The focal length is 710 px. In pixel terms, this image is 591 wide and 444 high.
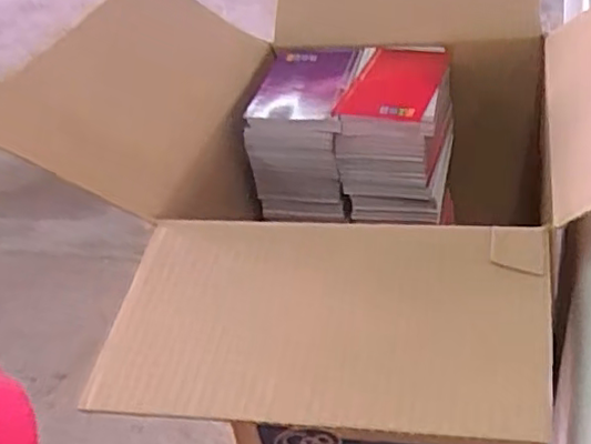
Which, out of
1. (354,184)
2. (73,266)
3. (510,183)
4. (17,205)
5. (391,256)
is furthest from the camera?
(17,205)

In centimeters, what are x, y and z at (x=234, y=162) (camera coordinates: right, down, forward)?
(-5.6, -5.7, 68.0)

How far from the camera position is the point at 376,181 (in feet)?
2.017

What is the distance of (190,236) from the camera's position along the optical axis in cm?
48.4

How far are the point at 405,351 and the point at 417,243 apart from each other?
73mm

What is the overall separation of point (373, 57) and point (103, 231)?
4.192 ft

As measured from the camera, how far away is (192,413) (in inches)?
16.19

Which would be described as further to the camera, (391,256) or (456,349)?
(391,256)

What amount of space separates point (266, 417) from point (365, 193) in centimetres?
27.5

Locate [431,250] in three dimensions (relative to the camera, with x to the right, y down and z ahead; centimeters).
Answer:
(8.5, 1.8, 43.7)

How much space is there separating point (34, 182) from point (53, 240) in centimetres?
31.4

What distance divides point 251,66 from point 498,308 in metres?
0.374

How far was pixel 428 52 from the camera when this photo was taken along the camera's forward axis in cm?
64.9

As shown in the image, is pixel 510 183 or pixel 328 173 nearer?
pixel 328 173

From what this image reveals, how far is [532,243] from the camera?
422 millimetres

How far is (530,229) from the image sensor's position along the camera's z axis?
1.402ft

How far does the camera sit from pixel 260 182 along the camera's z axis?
2.152 feet

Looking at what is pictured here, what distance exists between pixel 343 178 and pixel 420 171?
0.238ft

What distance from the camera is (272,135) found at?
61.6 centimetres

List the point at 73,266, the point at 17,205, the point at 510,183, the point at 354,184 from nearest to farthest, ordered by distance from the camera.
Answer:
the point at 354,184 < the point at 510,183 < the point at 73,266 < the point at 17,205

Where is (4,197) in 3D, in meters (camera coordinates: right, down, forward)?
(-0.782, -0.073, 2.068)

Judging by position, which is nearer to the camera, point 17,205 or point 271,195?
point 271,195

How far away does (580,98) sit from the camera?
1.744ft
